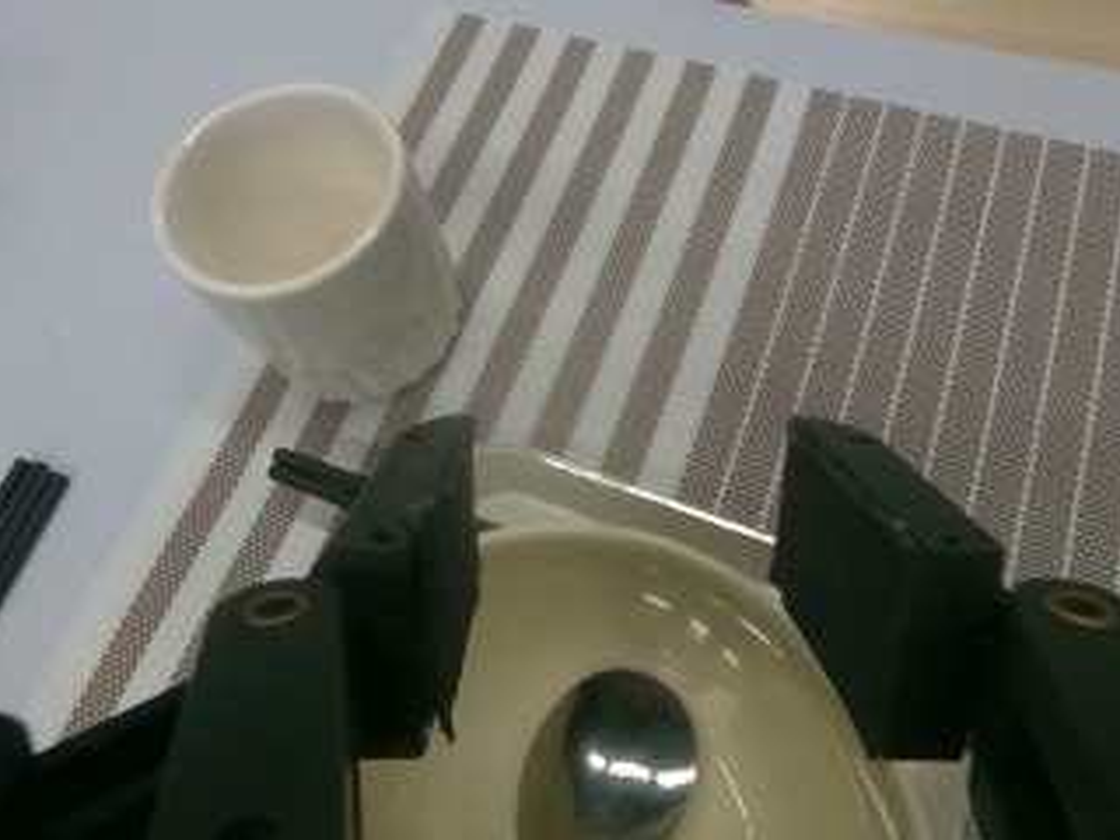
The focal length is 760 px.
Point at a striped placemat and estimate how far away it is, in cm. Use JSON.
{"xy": [757, 250], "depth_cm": 24.0}
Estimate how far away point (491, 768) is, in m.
0.17
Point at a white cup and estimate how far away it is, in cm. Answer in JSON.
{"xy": [295, 218], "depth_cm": 21.8}
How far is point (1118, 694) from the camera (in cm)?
5.8
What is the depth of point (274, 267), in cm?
21.8
